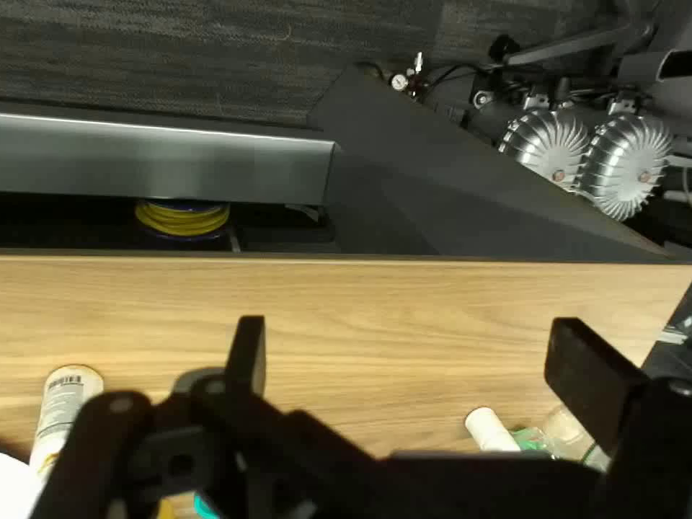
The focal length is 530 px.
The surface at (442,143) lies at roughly 979 mm from the camera.
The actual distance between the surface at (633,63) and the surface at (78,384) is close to 1205 mm.
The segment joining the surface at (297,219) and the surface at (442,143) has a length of 488 mm.
